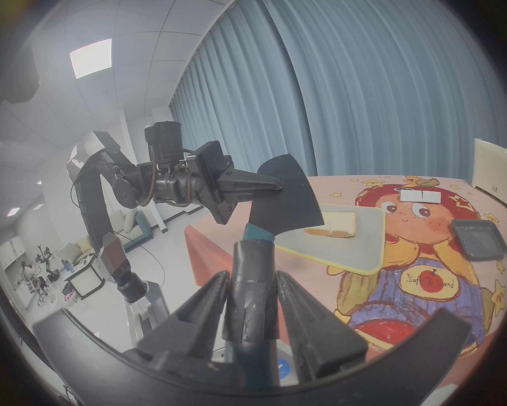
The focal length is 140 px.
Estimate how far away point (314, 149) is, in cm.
99.4
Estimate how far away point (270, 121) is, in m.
1.219
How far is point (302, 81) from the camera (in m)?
0.809
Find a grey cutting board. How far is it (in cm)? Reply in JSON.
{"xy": [358, 254], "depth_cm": 17.6}
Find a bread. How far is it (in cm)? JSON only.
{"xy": [338, 223], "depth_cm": 24.6}
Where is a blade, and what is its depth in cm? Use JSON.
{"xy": [287, 209], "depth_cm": 13.5}
